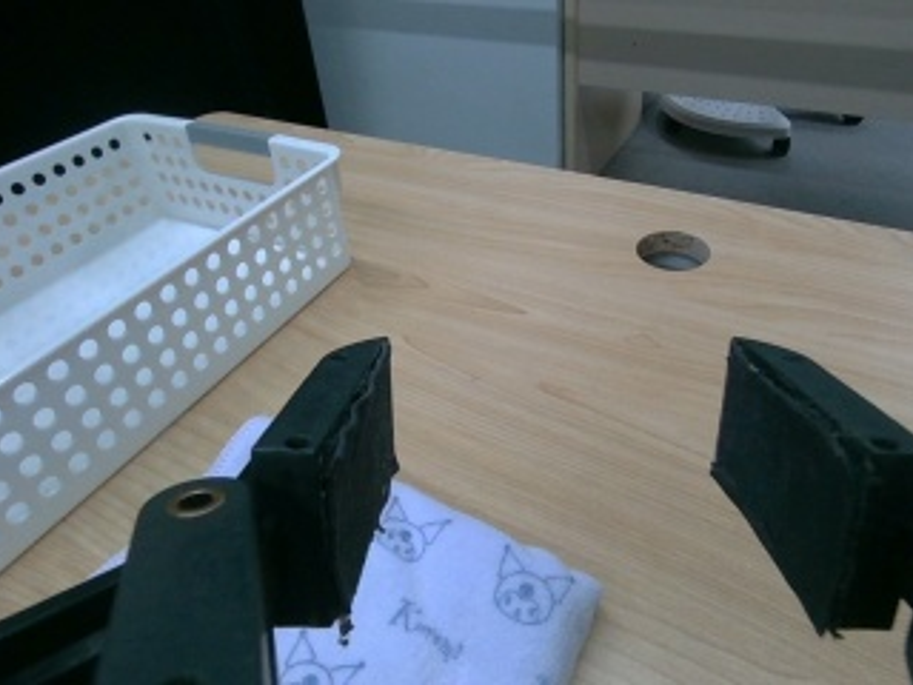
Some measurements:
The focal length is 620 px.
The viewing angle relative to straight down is 50°.
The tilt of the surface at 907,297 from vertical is 90°.
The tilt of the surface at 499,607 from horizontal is 7°.
